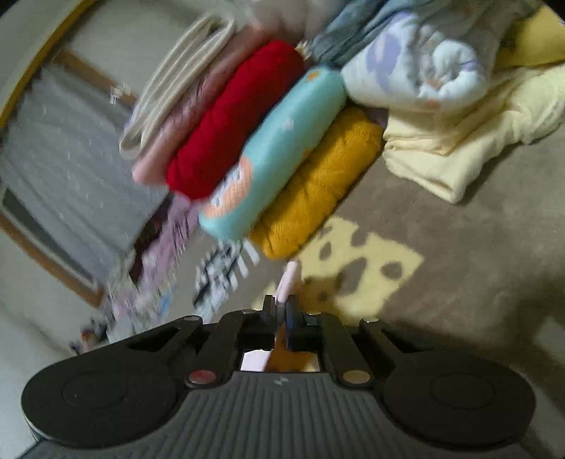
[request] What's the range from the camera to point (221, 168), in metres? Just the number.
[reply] 0.215
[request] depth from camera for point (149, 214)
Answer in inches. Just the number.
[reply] 62.6
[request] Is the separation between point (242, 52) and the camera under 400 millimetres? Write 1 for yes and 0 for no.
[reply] 1
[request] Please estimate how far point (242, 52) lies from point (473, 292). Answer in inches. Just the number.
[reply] 8.9
